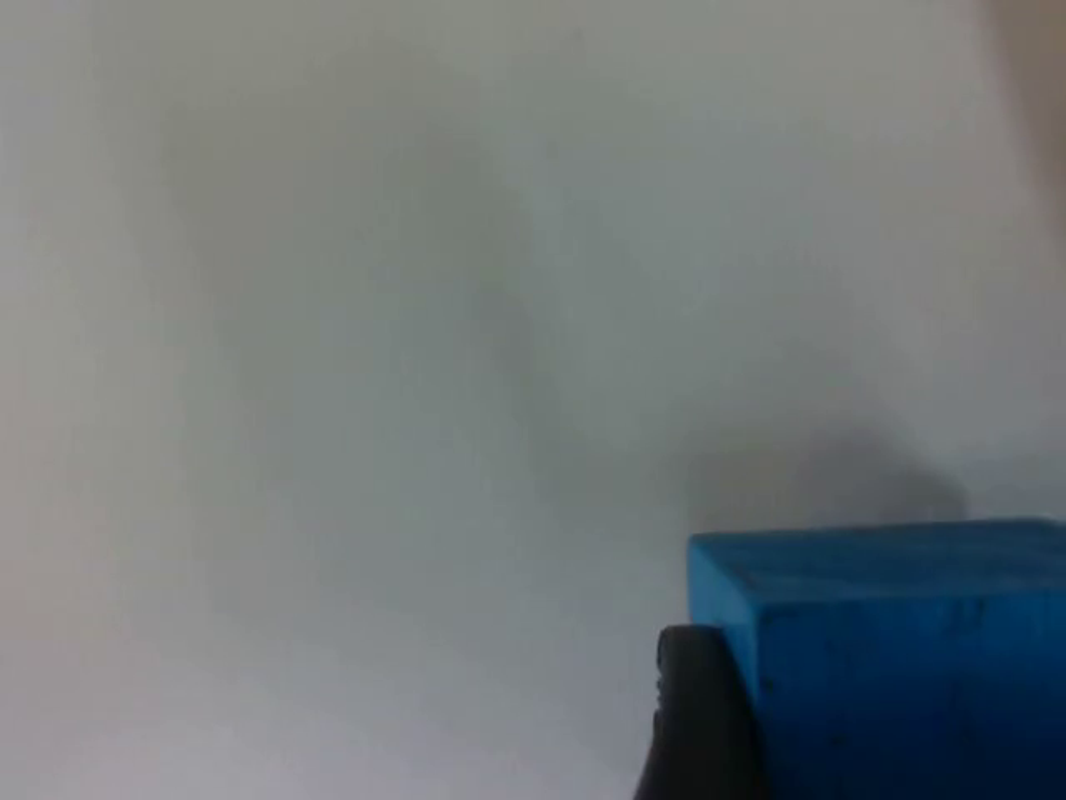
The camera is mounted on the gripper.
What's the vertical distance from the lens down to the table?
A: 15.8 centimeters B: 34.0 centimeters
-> A
